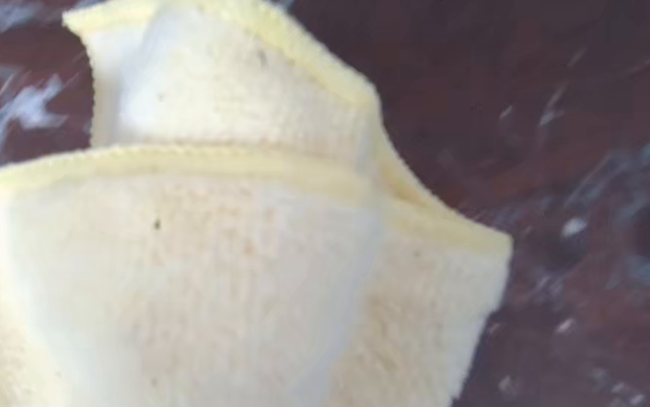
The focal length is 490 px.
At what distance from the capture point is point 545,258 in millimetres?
158

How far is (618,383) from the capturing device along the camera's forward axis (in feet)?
0.531

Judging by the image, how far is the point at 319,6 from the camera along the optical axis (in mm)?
149

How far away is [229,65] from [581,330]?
0.128 meters

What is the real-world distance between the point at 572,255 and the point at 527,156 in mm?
28

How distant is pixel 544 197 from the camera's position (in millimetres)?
158

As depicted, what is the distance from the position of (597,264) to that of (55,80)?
0.529 ft

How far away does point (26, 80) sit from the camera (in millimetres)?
137

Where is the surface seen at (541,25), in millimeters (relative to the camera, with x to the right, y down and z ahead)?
(52, -42, 157)

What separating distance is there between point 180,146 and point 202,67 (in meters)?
0.012

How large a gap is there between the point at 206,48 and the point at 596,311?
0.432 ft

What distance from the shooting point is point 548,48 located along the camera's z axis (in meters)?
0.157

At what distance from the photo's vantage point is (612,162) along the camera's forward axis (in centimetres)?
16.0

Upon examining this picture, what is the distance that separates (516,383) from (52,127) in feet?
0.503

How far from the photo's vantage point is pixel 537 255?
0.158 metres

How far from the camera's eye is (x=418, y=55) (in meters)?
0.153

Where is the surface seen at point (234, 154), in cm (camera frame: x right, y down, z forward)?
(-1.4, -0.7, 7.2)

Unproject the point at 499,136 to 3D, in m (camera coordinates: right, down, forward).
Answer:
(0.043, -0.016, 0.156)
